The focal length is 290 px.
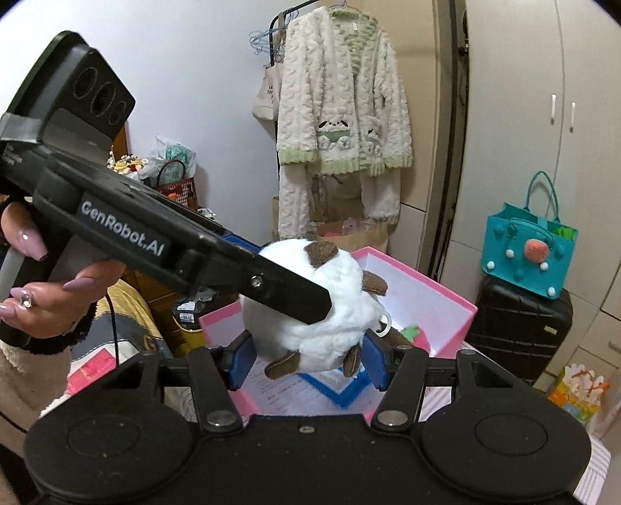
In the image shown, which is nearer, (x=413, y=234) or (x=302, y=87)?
(x=302, y=87)

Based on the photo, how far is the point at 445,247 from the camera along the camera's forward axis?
42.77 inches

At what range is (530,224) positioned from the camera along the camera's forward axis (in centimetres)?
63.8

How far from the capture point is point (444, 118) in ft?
3.255

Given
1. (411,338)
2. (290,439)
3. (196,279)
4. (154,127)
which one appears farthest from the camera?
(154,127)

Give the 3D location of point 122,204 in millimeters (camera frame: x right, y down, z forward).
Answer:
(-58, -21, 76)

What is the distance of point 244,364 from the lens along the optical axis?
0.373 feet

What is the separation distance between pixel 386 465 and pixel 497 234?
89.9cm

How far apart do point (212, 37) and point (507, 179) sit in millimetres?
1416

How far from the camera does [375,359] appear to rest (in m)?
0.111

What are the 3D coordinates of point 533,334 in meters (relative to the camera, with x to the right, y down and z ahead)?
(0.723, 0.203, 0.687)

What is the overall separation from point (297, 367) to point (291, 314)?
0.032m

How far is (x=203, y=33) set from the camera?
966 millimetres

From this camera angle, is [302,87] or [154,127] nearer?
[302,87]

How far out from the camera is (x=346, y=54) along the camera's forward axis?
785 mm

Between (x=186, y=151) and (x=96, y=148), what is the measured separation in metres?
1.196

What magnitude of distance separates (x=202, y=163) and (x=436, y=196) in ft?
3.719

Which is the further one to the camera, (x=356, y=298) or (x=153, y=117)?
(x=153, y=117)

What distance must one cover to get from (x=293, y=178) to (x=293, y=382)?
785 millimetres

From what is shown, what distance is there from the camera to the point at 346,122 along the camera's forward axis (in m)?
0.895

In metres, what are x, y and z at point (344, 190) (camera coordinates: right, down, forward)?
(0.198, -0.412, 1.449)

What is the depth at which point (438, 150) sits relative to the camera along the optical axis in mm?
1058

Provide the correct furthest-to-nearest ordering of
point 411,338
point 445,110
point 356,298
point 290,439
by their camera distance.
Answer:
1. point 445,110
2. point 411,338
3. point 356,298
4. point 290,439
